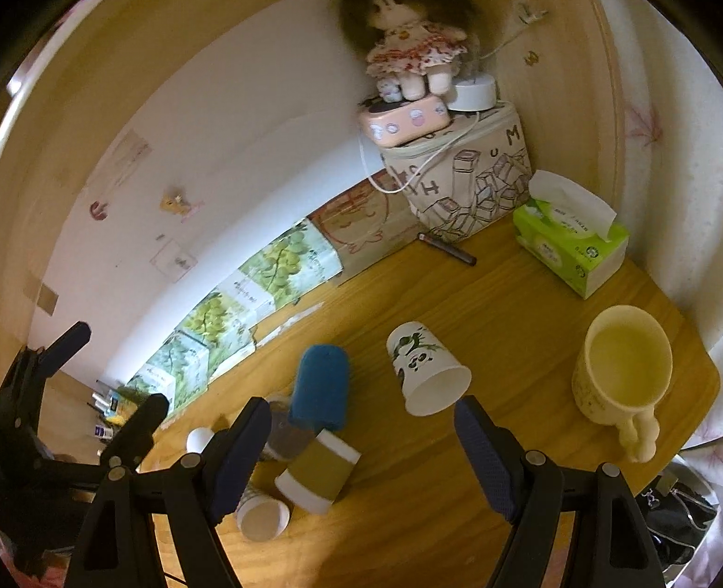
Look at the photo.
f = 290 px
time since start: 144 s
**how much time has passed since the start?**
144 s

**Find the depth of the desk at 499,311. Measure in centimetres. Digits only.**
31.6

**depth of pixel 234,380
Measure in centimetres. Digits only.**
47.6

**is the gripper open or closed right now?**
it's open

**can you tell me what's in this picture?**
a robot gripper hangs over a wooden table with several cups, a yellow mug, a green tissue box and a doll sitting up at the back.

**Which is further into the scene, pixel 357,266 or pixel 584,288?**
pixel 357,266

